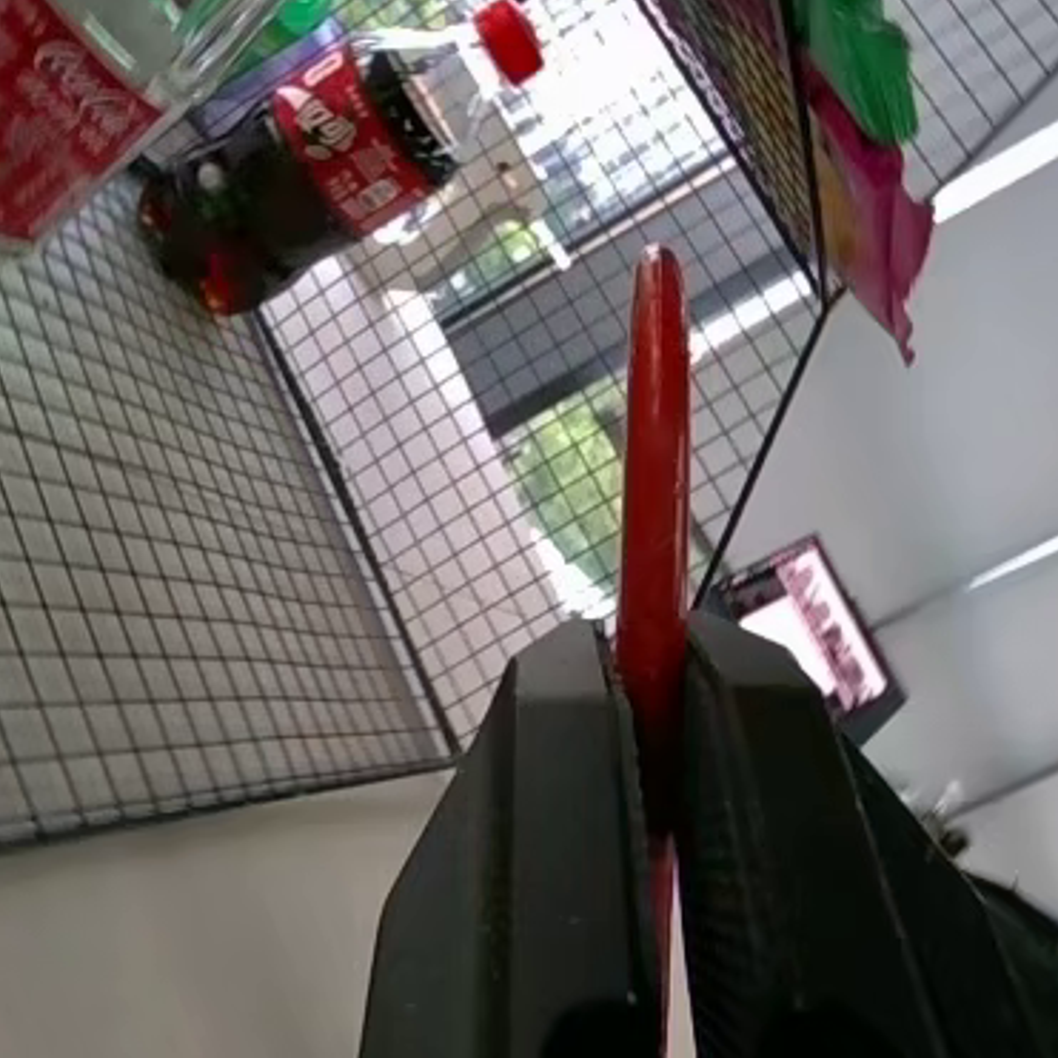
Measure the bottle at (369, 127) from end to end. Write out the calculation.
Actual size: about 15.8 cm
Edges: (164, 265), (530, 21)
Size in the image = sqrt((530 - 164)^2 + (265 - 21)^2) = 440 px
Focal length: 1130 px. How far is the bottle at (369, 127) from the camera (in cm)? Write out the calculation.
Depth = focal length * actual size / size in the image = 1130 * 15.8 / 440 = 40.6 cm
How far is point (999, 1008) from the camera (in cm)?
6.1
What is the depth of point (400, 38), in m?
0.40
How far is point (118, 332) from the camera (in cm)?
35.1
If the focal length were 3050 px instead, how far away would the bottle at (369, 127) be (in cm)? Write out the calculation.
Depth = focal length * actual size / size in the image = 3050 * 15.8 / 440 = 109.5 cm
